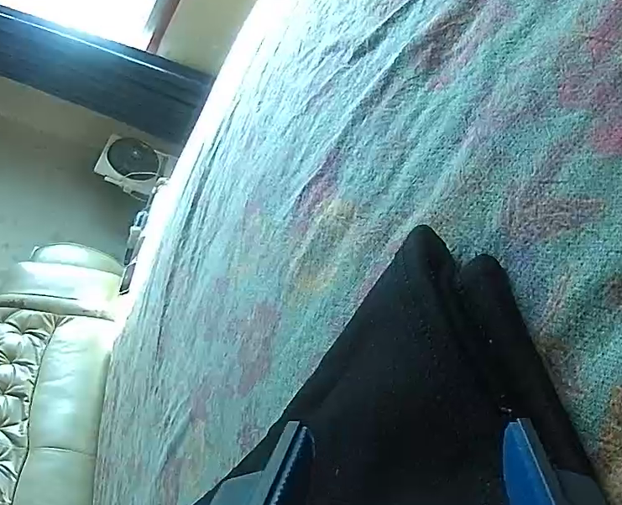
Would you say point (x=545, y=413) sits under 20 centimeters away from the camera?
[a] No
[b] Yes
b
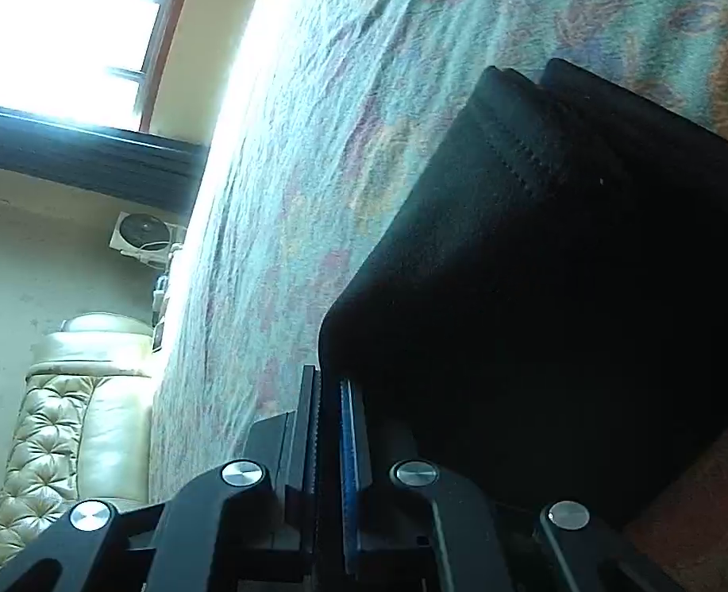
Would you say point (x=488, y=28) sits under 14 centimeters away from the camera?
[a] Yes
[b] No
b
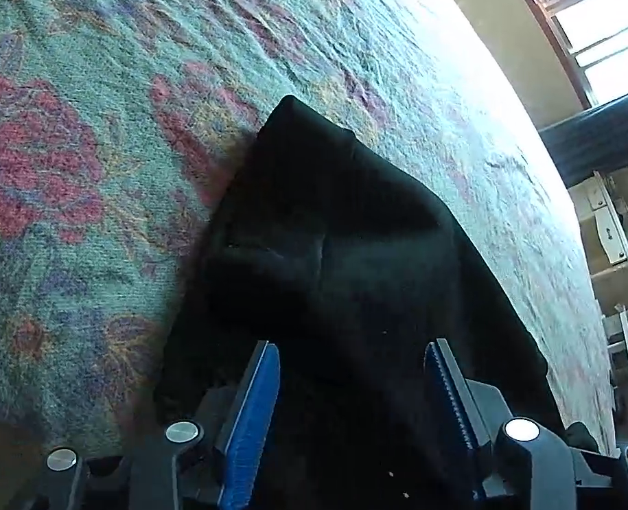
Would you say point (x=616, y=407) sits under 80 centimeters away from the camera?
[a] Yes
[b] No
b
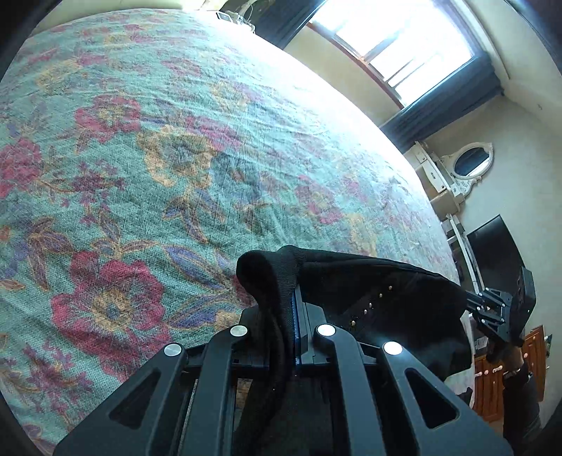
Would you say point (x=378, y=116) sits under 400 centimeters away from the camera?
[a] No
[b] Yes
b
